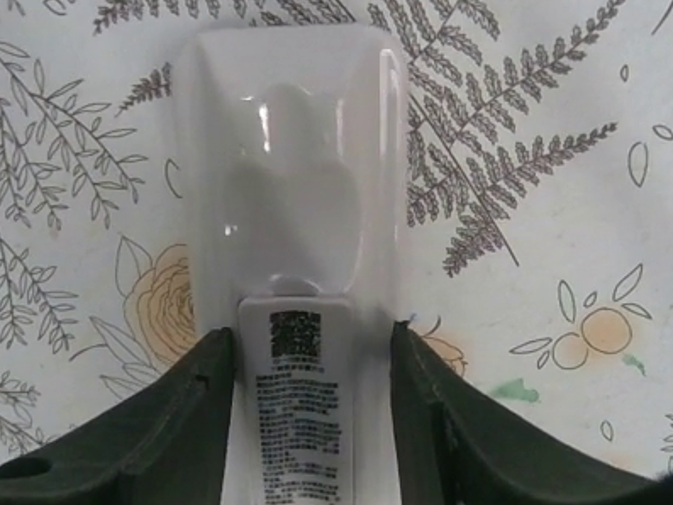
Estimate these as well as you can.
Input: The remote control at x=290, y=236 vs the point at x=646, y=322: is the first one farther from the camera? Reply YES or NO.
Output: NO
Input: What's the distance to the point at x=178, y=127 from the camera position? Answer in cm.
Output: 14.4 centimetres
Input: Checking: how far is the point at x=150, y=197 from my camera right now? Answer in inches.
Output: 6.3 inches
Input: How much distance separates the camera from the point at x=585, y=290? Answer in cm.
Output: 16.0 centimetres
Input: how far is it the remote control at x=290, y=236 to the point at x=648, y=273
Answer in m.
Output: 0.085 metres
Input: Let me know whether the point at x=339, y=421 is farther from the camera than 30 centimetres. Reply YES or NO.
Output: NO
